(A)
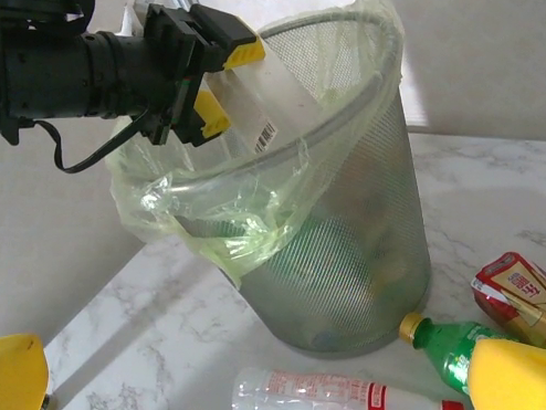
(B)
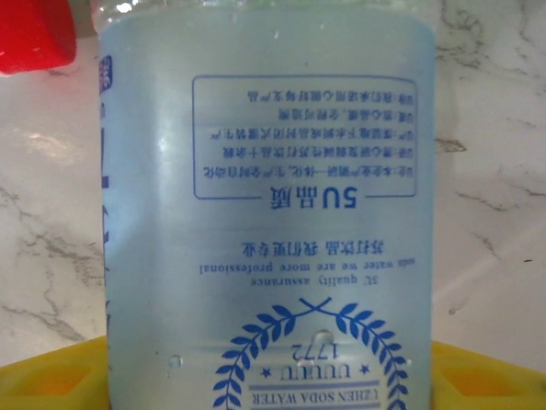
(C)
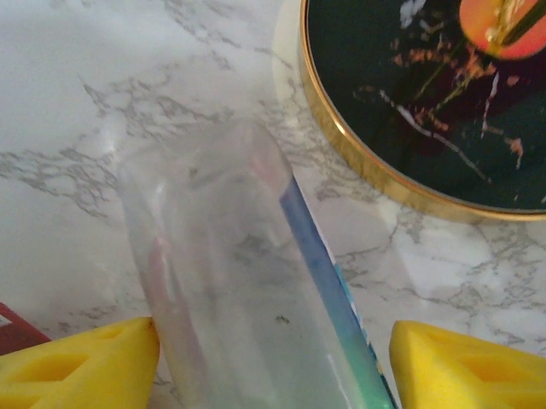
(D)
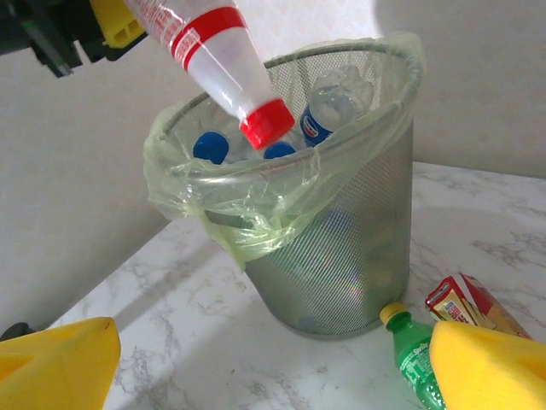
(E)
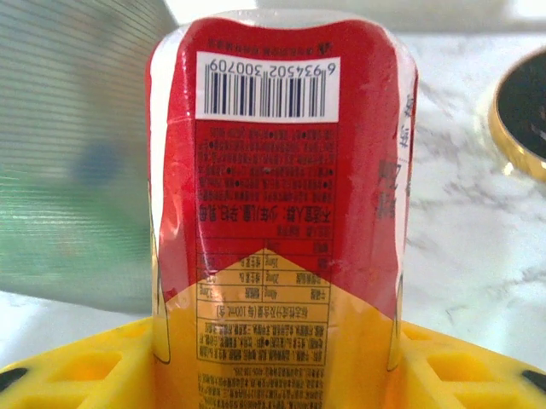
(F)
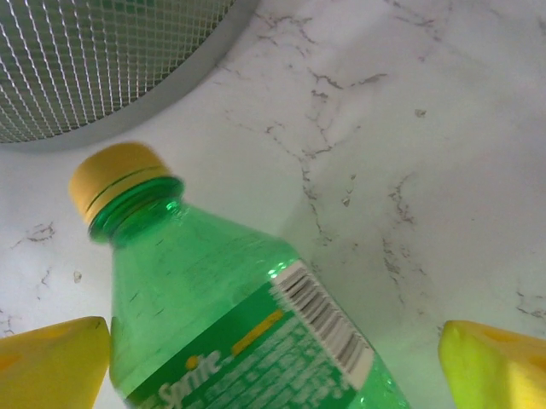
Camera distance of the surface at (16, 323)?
14.2cm
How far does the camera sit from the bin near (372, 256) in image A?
37.0cm
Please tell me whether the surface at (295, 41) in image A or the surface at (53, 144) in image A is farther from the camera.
the surface at (53, 144) in image A
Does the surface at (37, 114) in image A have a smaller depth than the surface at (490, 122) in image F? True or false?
false
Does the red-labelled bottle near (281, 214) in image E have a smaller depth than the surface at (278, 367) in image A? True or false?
true
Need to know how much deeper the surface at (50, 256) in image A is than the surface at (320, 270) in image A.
37.1cm
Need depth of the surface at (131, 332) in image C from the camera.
8.0cm
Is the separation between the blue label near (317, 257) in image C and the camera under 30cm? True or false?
true
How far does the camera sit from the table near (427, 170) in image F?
12.5cm
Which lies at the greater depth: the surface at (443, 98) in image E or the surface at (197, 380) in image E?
the surface at (443, 98) in image E
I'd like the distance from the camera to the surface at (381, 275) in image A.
38.9cm
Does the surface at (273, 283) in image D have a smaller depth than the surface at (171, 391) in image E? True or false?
false
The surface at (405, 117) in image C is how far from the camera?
12.2cm
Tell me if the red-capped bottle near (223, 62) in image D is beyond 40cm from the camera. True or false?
false
